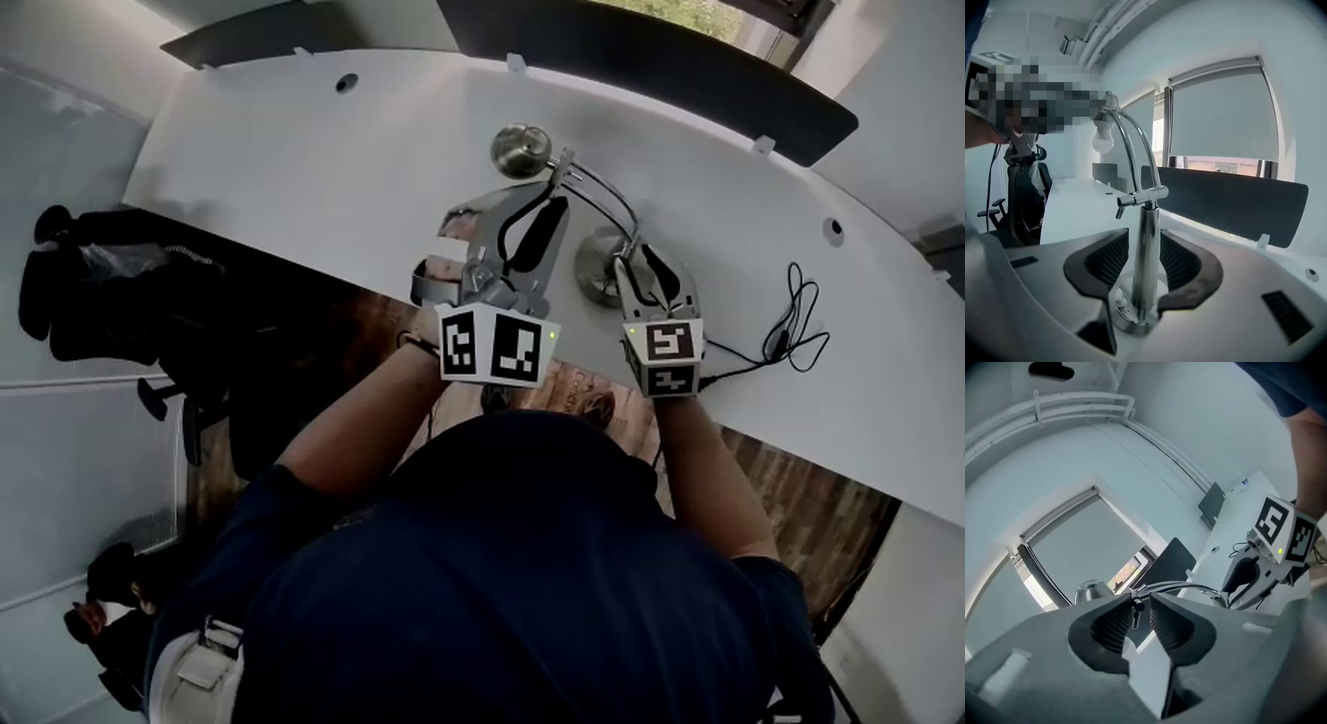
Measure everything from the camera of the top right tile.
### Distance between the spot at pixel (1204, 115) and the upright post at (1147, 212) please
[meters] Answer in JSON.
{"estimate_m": 0.772}

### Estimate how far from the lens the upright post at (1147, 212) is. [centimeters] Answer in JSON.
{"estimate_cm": 11.9}

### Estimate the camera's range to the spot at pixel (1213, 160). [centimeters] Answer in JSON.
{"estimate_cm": 88.8}

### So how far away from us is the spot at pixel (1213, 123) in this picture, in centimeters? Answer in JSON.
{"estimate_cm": 55.5}

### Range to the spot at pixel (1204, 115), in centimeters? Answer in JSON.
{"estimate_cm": 59.1}

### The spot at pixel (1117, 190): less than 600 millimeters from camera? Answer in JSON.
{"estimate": false}

